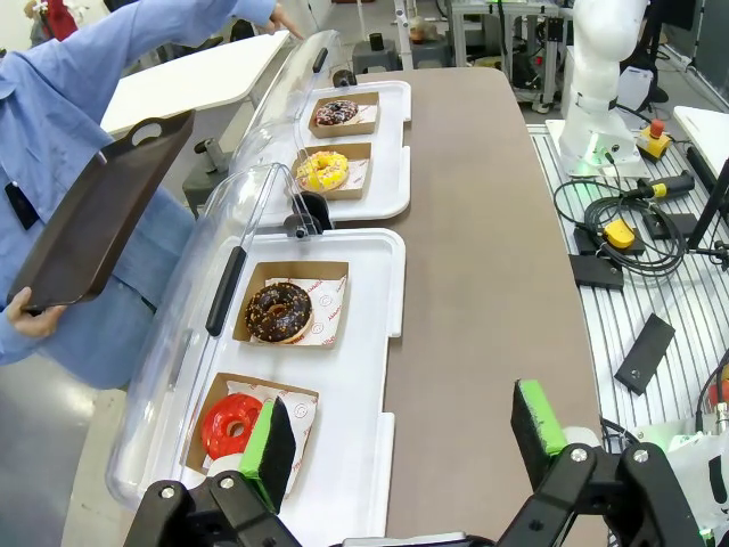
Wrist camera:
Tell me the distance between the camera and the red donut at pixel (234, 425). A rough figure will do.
45 cm
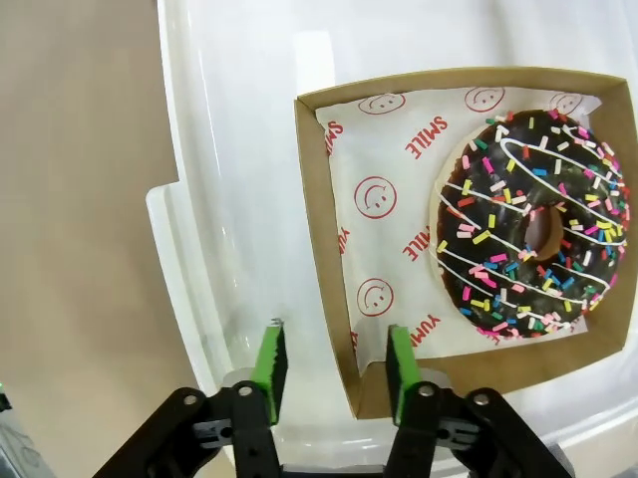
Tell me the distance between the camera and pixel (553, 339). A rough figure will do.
15 cm
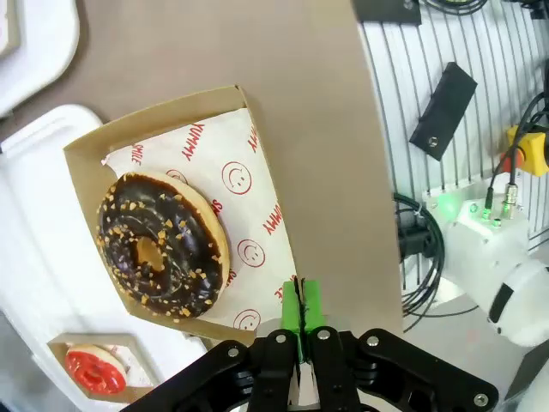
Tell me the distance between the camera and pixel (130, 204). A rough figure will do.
16 cm
